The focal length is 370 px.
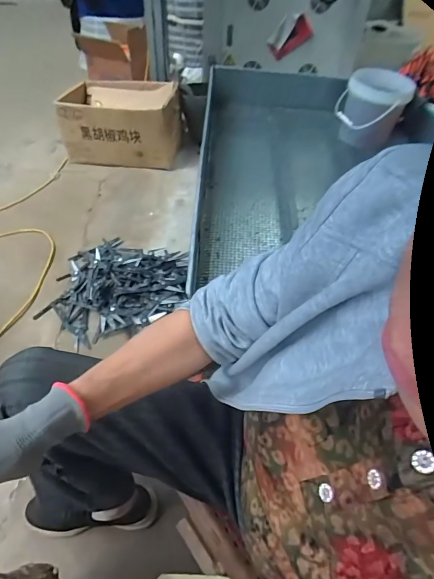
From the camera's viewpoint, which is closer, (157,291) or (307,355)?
(307,355)

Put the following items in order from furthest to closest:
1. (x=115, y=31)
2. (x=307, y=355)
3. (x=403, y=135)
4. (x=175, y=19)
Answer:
(x=175, y=19) → (x=115, y=31) → (x=403, y=135) → (x=307, y=355)

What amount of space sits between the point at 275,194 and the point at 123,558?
44.18 inches

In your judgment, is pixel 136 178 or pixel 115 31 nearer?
pixel 136 178

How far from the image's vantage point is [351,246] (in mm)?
264

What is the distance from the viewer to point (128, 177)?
5.233ft

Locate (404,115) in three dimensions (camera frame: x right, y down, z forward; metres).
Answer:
(0.745, -0.687, 1.483)

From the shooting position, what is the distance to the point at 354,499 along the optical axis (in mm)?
253

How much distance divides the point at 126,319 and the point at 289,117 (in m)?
1.06

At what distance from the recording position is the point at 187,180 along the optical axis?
158.8 cm

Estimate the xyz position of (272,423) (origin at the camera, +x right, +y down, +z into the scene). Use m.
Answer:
(0.047, 0.112, 0.312)

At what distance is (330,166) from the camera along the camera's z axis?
4.550 feet

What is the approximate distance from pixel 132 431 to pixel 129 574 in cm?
43.6

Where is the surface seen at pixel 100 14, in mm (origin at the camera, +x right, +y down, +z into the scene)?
(-688, -1623, 2214)

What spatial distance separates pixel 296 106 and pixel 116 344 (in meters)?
1.19

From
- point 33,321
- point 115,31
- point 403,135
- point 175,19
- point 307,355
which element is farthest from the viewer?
point 175,19

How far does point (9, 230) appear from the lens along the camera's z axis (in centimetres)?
132.7

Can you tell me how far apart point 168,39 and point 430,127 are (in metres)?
1.41

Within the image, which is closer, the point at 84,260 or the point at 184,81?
the point at 84,260

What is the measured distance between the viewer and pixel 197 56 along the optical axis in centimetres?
241.1

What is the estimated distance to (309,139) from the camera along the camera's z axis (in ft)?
4.85

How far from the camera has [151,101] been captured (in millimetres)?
1651

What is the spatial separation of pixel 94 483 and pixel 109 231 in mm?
970
